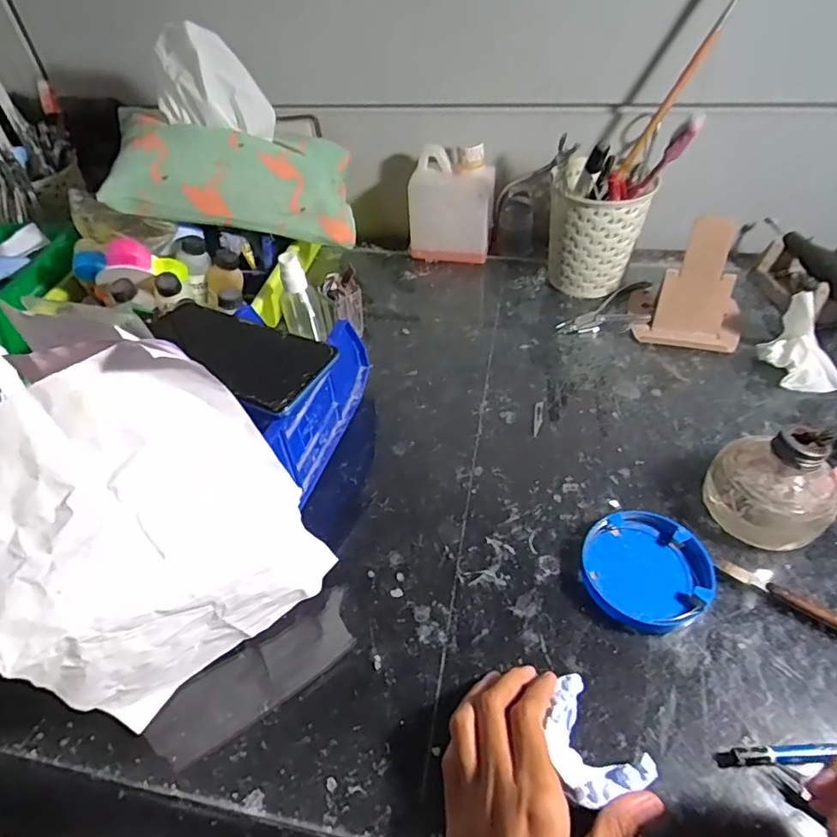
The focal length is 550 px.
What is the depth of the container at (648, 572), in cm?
35.6
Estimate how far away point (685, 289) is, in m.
0.463
